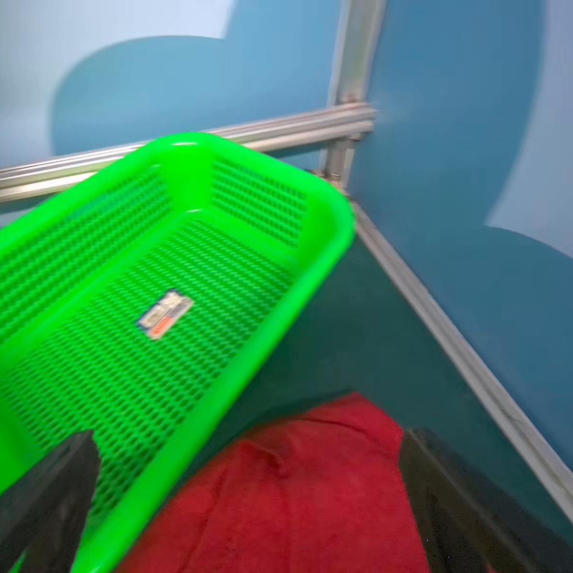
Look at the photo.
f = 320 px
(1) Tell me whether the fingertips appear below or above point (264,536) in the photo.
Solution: above
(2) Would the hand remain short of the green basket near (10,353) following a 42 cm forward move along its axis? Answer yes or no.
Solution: no
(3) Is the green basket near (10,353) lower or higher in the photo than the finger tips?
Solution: higher
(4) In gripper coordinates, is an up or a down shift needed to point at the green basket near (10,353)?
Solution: down
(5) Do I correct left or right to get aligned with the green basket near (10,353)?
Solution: left
